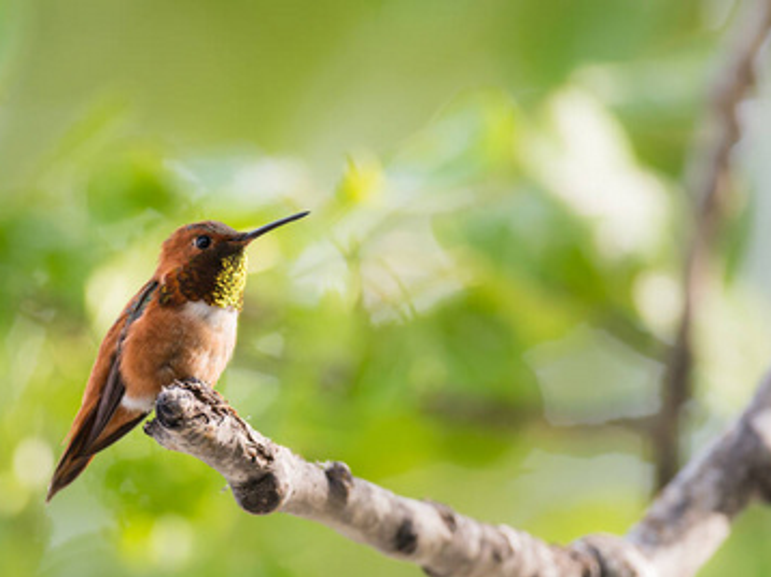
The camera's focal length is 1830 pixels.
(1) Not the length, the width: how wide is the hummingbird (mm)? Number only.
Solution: 23
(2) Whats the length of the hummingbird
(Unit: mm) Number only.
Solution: 76
